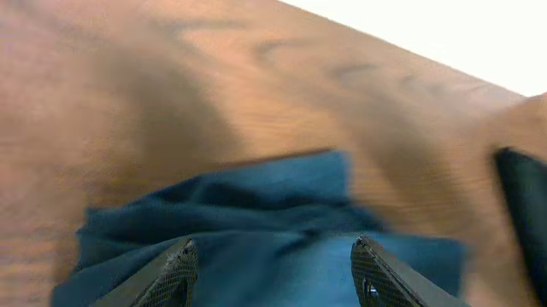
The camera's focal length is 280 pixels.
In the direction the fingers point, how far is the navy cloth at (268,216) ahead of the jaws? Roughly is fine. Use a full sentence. The gripper's remaining advance to be level with the navy cloth at (268,216) is 4 inches.
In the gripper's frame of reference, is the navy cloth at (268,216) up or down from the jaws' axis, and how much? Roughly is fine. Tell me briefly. It's 3 inches down in the gripper's frame.
